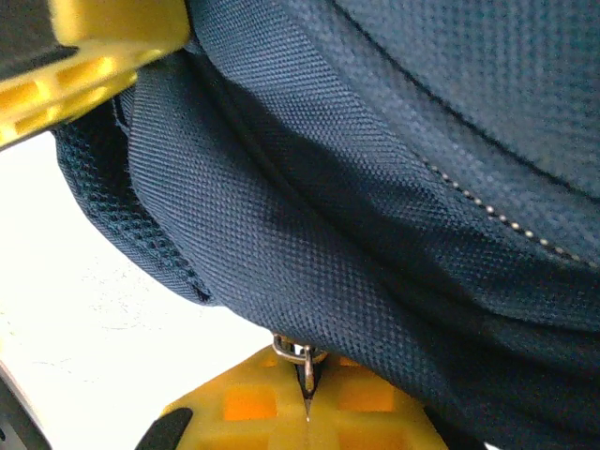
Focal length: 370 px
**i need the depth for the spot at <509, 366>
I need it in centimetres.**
Its depth is about 6.4 centimetres.

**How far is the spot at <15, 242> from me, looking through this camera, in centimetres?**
The spot at <15, 242> sits about 25.2 centimetres away.

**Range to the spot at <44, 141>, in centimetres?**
About 23.1 centimetres from the camera.

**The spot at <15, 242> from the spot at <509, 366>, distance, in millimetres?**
Around 302 millimetres, point to point.

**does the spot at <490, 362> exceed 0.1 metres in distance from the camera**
no

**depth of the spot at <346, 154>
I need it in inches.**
I'd estimate 2.7 inches.

